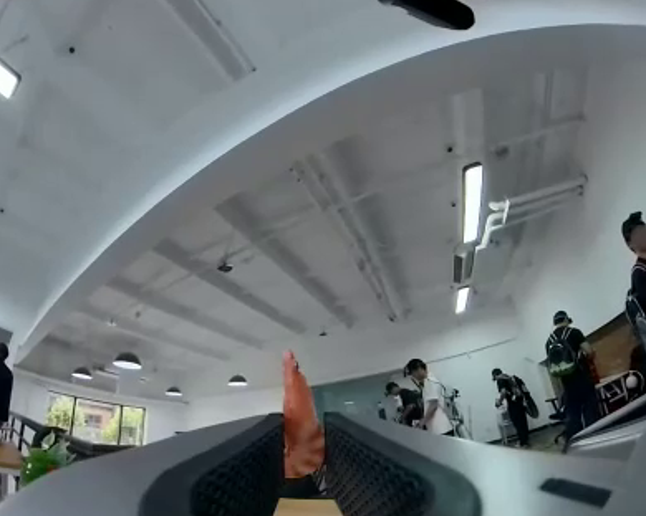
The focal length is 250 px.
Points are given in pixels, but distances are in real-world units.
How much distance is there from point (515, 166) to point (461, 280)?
5.947ft

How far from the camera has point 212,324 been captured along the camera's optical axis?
5574 millimetres

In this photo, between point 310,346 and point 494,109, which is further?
point 310,346

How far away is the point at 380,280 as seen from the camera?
176.21 inches

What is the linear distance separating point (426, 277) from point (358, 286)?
1.379 m

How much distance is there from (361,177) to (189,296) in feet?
13.266

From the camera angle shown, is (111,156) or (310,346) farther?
(310,346)

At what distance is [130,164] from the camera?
7.728ft

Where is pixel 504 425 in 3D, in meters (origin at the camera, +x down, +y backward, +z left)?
(3.394, -3.992, -3.955)

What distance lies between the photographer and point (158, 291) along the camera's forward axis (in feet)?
14.412

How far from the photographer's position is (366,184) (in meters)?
2.979

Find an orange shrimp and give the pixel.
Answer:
(298, 417)

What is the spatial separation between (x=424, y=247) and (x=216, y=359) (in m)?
6.390

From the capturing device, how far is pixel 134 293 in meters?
4.033

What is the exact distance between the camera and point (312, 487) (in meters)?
1.274

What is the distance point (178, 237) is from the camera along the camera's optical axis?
3.418m

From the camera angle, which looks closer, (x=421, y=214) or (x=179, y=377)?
(x=421, y=214)

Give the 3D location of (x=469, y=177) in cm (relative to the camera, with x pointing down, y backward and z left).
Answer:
(-78.4, -221.0, -137.9)
